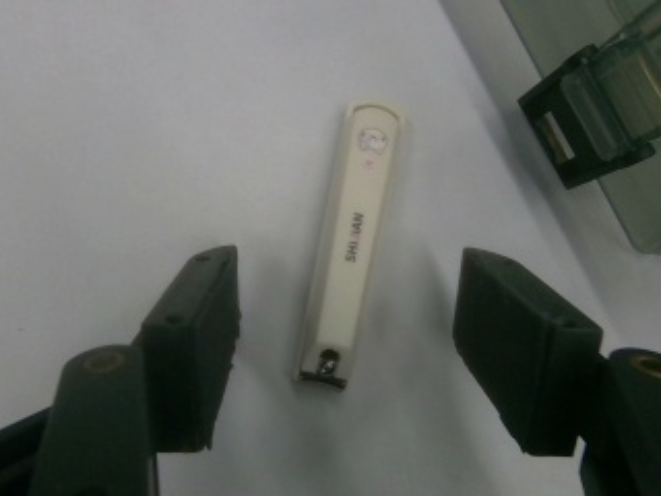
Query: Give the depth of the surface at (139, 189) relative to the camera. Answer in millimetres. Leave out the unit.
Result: 111
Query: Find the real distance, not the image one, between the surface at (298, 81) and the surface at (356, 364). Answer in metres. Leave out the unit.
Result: 0.07
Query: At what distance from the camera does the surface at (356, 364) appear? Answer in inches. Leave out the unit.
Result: 4
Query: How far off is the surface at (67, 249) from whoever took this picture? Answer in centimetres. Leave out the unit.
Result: 11
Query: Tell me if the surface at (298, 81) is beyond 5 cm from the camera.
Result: Yes.
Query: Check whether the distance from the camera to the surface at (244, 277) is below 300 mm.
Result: Yes.
